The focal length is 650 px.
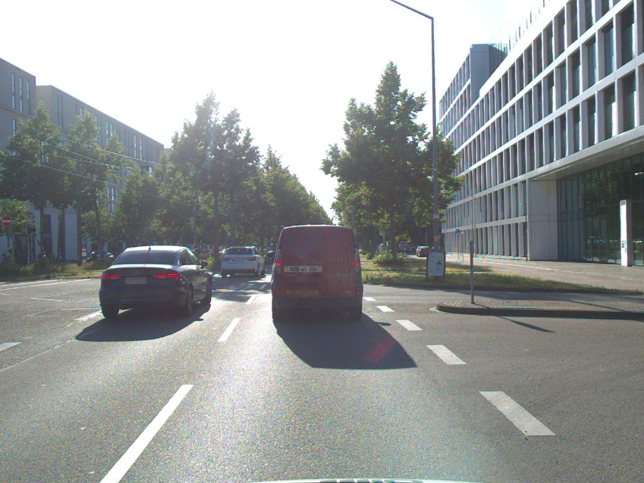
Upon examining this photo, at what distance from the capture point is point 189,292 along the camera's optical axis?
13294 millimetres

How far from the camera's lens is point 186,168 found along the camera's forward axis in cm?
4098

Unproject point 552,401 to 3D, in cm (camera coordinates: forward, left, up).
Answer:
(620, -221, -146)

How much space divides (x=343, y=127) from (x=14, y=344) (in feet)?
106

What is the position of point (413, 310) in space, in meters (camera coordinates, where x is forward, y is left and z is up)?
(13.86, -1.95, -1.42)

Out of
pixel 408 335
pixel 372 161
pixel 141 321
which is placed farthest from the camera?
pixel 372 161

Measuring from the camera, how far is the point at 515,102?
57.2 m

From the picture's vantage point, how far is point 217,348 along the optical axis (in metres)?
9.36

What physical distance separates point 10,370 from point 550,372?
20.8 ft

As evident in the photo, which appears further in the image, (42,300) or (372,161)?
(372,161)

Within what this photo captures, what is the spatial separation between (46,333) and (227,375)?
520 cm

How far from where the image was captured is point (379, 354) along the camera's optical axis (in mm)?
8788

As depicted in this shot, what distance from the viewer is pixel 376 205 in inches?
1625

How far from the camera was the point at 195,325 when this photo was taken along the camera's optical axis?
11.9m

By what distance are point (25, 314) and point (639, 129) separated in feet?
98.7

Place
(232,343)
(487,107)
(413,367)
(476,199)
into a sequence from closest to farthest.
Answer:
(413,367) < (232,343) < (487,107) < (476,199)

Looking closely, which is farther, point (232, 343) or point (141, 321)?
point (141, 321)

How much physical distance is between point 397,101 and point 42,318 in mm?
29688

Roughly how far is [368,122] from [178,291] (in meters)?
28.5

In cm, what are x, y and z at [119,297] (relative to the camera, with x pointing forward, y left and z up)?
(1193, 368, -97)

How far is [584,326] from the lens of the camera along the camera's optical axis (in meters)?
11.3

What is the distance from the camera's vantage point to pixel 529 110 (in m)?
54.2

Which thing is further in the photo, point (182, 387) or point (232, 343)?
point (232, 343)
